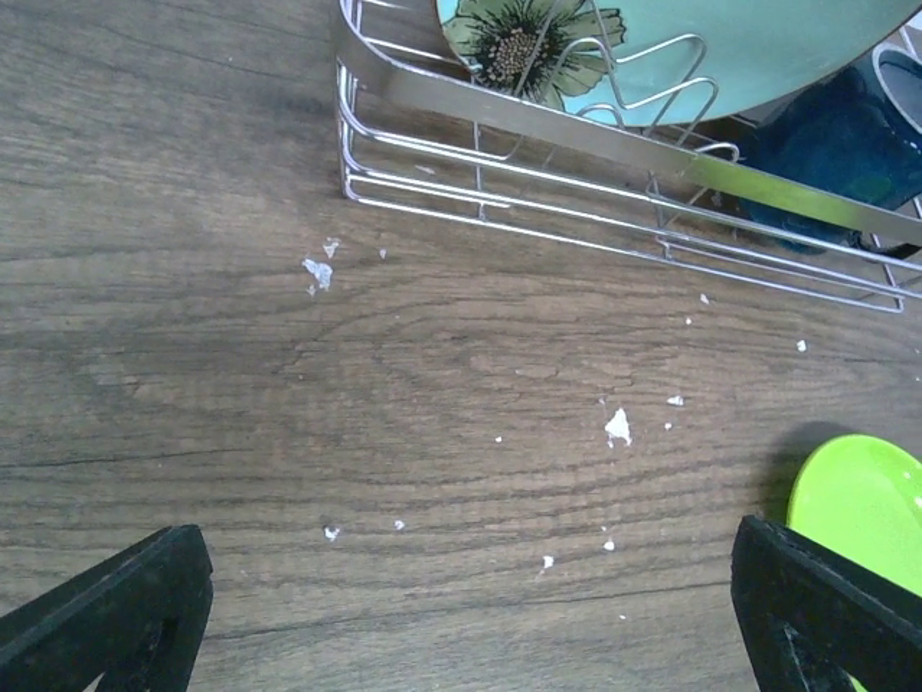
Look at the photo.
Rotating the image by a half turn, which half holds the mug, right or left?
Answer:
left
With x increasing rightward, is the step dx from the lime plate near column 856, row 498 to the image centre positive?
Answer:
no
